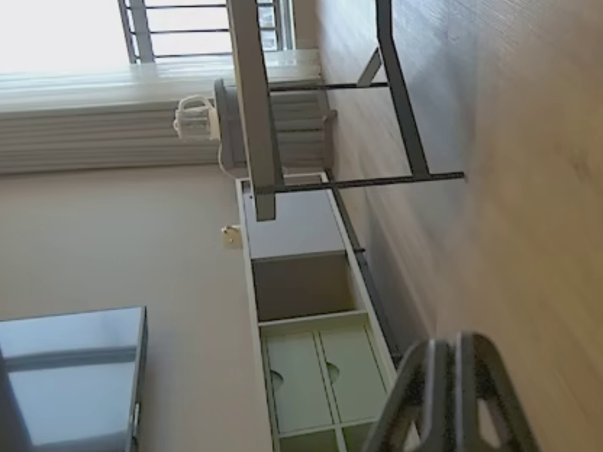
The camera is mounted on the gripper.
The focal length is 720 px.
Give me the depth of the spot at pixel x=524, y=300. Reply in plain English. 128.3 cm, roughly.
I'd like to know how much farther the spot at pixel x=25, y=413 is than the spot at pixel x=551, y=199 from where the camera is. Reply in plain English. Roughly 105.2 cm farther from the camera.
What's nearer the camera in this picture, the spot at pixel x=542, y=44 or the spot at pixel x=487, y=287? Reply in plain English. The spot at pixel x=542, y=44, by the look of it.
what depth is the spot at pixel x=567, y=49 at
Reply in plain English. Depth: 101.0 cm.
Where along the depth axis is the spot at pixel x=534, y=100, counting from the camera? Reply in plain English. The spot at pixel x=534, y=100 sits about 115.1 cm away.
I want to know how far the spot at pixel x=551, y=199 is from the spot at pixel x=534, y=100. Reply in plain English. About 17.0 cm.
